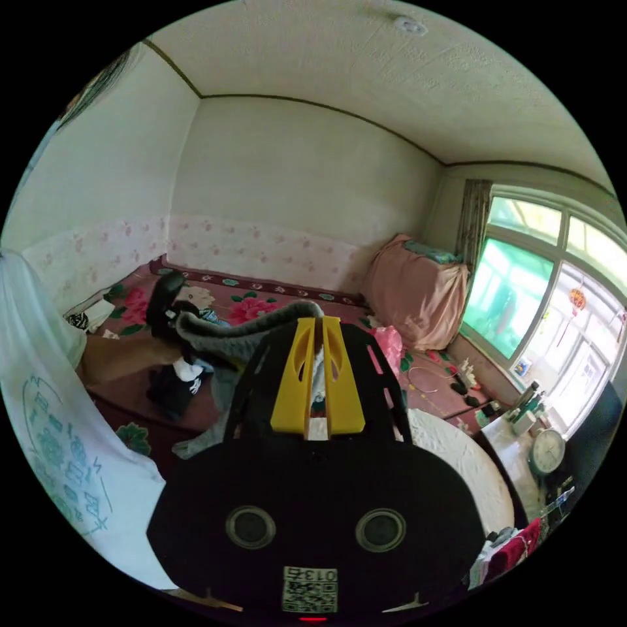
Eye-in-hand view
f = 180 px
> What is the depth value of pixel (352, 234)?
2.07 metres
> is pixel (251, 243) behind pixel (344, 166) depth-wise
yes
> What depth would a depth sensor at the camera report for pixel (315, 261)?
2.27 metres
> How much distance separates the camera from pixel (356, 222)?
1.98 metres
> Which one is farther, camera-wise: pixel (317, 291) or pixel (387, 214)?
pixel (317, 291)
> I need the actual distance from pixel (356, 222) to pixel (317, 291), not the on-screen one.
1.04 metres
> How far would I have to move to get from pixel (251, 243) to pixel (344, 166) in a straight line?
1.40 metres
